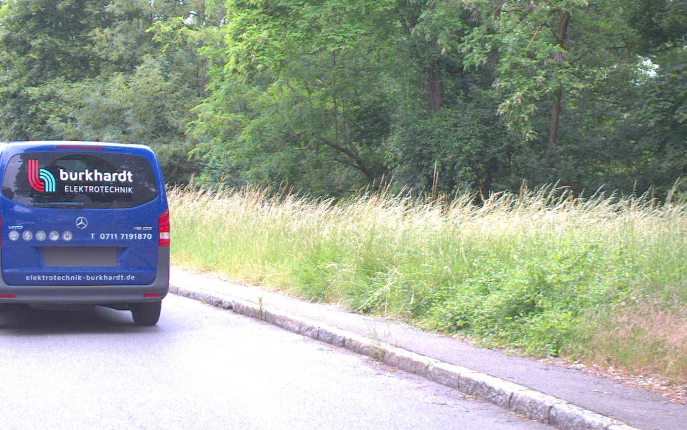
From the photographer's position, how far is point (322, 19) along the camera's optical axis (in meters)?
30.7

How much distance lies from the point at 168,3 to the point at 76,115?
13.5 feet

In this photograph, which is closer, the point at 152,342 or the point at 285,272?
the point at 152,342

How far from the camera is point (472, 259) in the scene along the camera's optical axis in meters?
16.7

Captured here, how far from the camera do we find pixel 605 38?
32.3 m

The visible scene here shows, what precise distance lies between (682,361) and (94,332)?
21.7ft

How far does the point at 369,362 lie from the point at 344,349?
3.29ft

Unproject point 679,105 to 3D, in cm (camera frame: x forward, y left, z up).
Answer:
(2843, -592, 193)

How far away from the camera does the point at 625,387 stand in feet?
38.4

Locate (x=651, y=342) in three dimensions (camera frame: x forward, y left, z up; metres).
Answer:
(12.17, -2.33, -0.95)

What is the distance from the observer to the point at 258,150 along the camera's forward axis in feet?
123

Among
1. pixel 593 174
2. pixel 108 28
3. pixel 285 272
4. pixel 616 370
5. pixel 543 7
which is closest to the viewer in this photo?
pixel 616 370

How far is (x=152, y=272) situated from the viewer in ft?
49.9

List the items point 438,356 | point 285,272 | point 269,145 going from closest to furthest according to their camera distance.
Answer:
point 438,356, point 285,272, point 269,145

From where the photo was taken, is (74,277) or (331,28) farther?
(331,28)

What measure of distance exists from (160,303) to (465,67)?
1958cm

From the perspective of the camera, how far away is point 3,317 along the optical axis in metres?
15.5

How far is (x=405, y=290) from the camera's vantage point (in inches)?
654

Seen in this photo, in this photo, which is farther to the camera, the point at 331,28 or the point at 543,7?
the point at 543,7

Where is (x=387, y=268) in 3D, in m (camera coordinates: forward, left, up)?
(18.14, -0.50, -0.60)

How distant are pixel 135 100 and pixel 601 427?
111ft

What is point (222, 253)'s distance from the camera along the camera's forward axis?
25006 millimetres

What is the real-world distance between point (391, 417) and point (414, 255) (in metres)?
8.27
